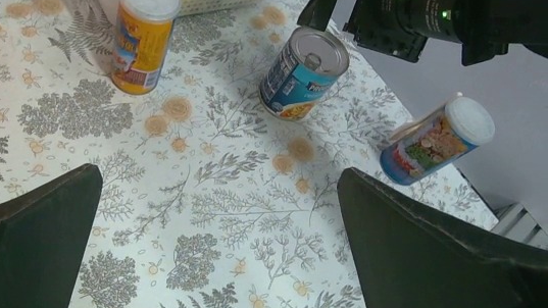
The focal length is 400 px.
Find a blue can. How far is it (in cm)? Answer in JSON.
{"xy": [304, 72], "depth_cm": 49.7}
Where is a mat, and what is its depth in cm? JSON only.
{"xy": [222, 254], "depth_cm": 45.0}
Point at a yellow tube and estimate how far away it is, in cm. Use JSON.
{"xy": [142, 33], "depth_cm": 42.7}
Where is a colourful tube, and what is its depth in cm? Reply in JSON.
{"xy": [436, 140], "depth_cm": 50.8}
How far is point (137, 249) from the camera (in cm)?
42.4
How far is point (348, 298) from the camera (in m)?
0.470
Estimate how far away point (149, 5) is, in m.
0.412
